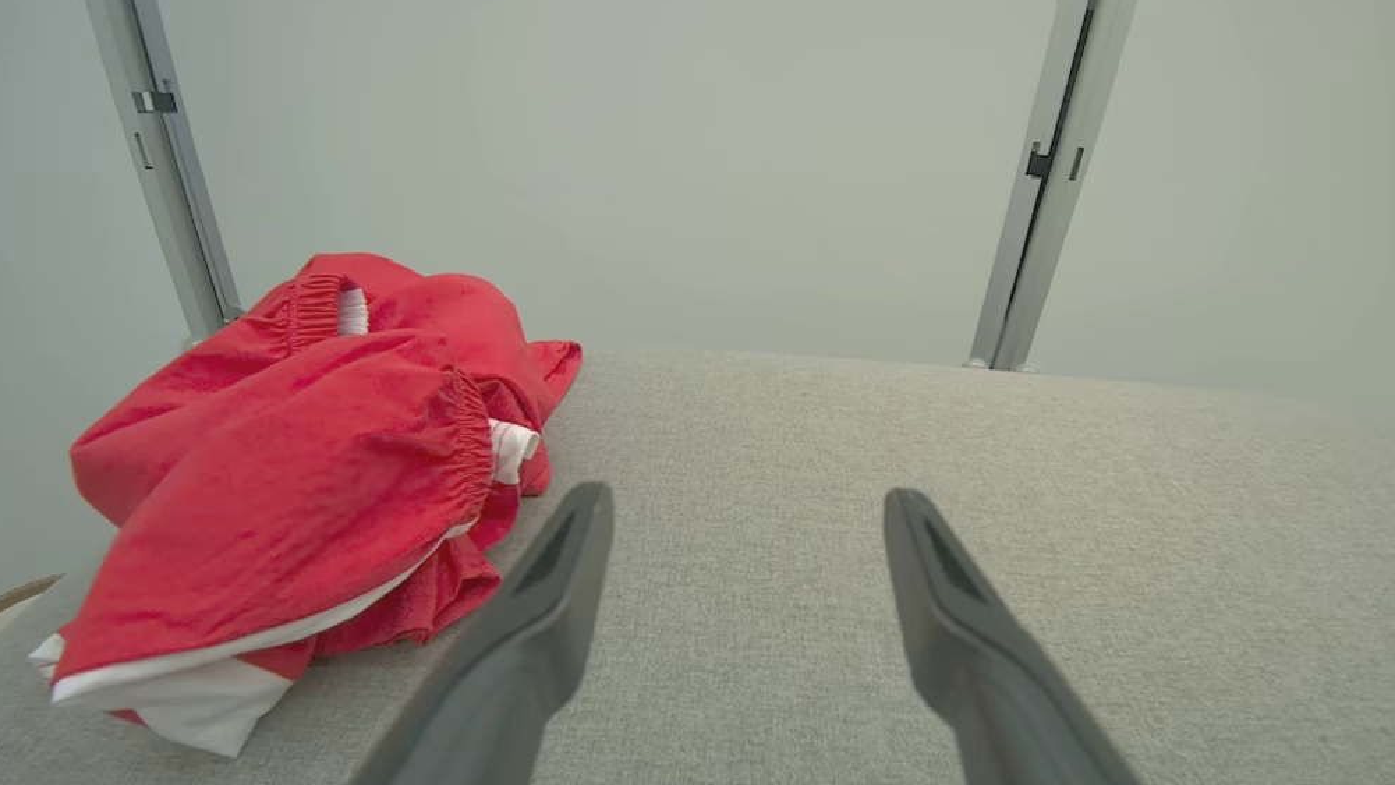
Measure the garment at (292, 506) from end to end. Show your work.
Actual span ≈ 20.2 cm
Endpoints: (52, 682), (523, 339)
Span in pixels = √((523 - 52)² + (682 - 339)²) = 583 px
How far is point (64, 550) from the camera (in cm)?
62.1
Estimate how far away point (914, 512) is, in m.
0.097
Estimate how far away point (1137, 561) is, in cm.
31.5
